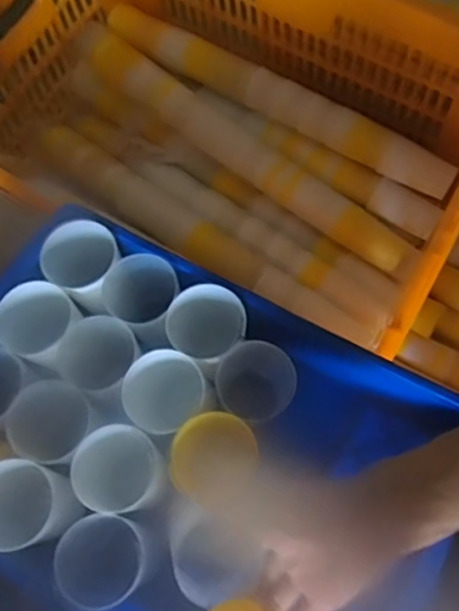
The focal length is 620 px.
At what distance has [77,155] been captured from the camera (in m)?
0.913

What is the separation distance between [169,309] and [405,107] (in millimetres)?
557

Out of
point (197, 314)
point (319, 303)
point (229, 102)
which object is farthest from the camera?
point (229, 102)

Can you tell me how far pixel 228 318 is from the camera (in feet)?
1.648

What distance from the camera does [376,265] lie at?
90.4cm

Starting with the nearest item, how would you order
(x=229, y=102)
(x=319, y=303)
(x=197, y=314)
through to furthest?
(x=197, y=314), (x=319, y=303), (x=229, y=102)

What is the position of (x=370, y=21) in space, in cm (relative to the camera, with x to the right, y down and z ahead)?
(18.2, -36.7, 78.0)

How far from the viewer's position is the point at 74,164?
2.962 ft

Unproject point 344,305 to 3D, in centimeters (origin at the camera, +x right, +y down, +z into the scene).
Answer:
(16.0, 0.0, 84.5)

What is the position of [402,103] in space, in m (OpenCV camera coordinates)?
(0.251, -0.292, 0.872)

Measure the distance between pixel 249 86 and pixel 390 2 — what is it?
0.835 ft

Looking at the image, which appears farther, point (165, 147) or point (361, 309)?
point (165, 147)

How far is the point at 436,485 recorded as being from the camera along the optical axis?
0.396 meters

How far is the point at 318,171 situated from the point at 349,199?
0.202 feet

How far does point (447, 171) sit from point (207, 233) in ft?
1.159

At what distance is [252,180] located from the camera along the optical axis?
0.919 metres

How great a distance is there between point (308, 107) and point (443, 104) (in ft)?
0.620

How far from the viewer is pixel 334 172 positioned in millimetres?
899

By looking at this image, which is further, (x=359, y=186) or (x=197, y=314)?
(x=359, y=186)

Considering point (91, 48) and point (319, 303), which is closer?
point (319, 303)

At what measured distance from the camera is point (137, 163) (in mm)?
933

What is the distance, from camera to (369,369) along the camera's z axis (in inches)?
19.68

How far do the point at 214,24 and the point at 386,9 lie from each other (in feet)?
1.012
